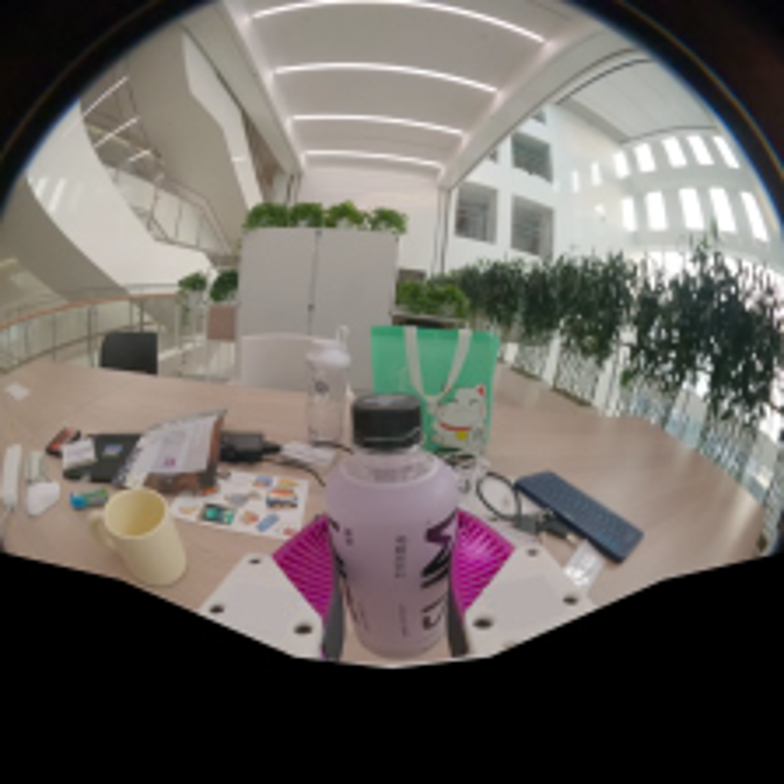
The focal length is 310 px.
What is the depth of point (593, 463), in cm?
65.4
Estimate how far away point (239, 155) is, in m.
3.58
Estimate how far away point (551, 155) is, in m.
4.05
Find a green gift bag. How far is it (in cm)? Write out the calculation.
Pixel: (446, 362)
Edge pixels: (373, 388), (492, 394)
Size in pixels = sqrt((492 - 373)^2 + (394 - 388)^2) = 119 px
Real size: about 24.7 cm
Distance from the camera = focal length * real size / size in pixels = 310 * 24.7 / 119 = 64.3 cm
